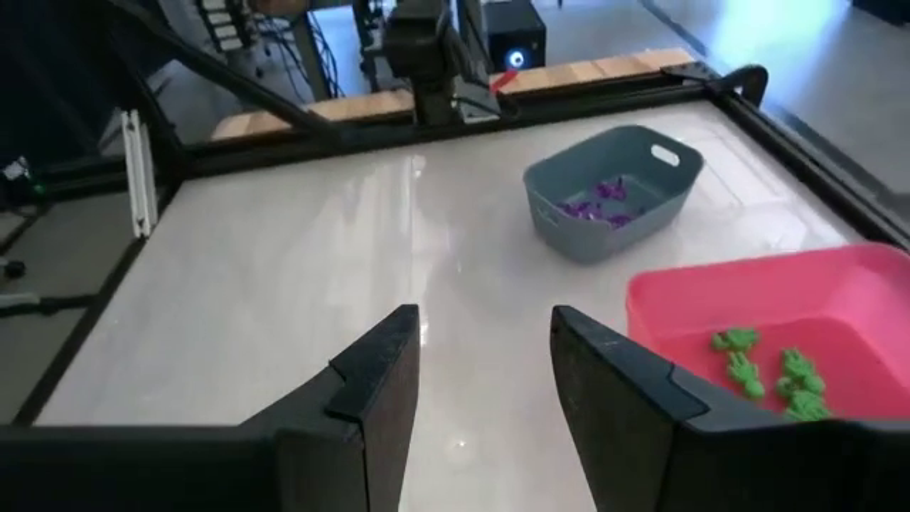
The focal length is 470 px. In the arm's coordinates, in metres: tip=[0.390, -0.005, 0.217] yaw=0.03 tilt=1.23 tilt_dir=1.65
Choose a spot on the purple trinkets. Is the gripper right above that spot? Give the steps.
Purple trinkets: pixel (612, 191)
Spot straight below the gripper: below the image
Gap right in the image: about 0.125 m
Gap up in the image: about 0.336 m
Image right, in the arm's axes = (cos(yaw), sin(yaw)) = (cos(0.03), sin(0.03)) = (1.000, 0.030)
Image up, in the arm's axes = (-sin(yaw), cos(yaw)) = (-0.030, 1.000)
Move = gap right * image right + gap up * image up = 0.125 * (1.000, 0.030) + 0.336 * (-0.030, 1.000) = (0.115, 0.340) m
Target = tip + move = (0.390, -0.005) + (0.115, 0.340) = (0.505, 0.335) m
Length of the move = sqrt(0.115^2 + 0.340^2) = 0.359 m
Lined up (within 0.02 m)? 0.359 >= 0.02, so no
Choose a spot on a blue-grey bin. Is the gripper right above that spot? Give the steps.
Blue-grey bin: pixel (560, 233)
Spot straight below the gripper: below the image
Gap right in the image: about 0.061 m
Gap up in the image: about 0.265 m
Image right, in the arm's axes = (cos(yaw), sin(yaw)) = (cos(0.03), sin(0.03)) = (1.000, 0.030)
Image up, in the arm's axes = (-sin(yaw), cos(yaw)) = (-0.030, 1.000)
Move = gap right * image right + gap up * image up = 0.061 * (1.000, 0.030) + 0.265 * (-0.030, 1.000) = (0.053, 0.267) m
Target = tip + move = (0.390, -0.005) + (0.053, 0.267) = (0.443, 0.262) m
Length of the move = sqrt(0.053^2 + 0.267^2) = 0.272 m
Lined up (within 0.02 m)? 0.272 >= 0.02, so no
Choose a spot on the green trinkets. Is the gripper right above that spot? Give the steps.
Green trinkets: pixel (747, 376)
Spot straight below the gripper: below the image
Gap right in the image: about 0.159 m
Gap up in the image: about 0.114 m
Image right, in the arm's axes = (cos(yaw), sin(yaw)) = (cos(0.03), sin(0.03)) = (1.000, 0.030)
Image up, in the arm's axes = (-sin(yaw), cos(yaw)) = (-0.030, 1.000)
Move = gap right * image right + gap up * image up = 0.159 * (1.000, 0.030) + 0.114 * (-0.030, 1.000) = (0.156, 0.119) m
Target = tip + move = (0.390, -0.005) + (0.156, 0.119) = (0.546, 0.114) m
Length of the move = sqrt(0.156^2 + 0.119^2) = 0.196 m
Lined up (within 0.02 m)? 0.196 >= 0.02, so no
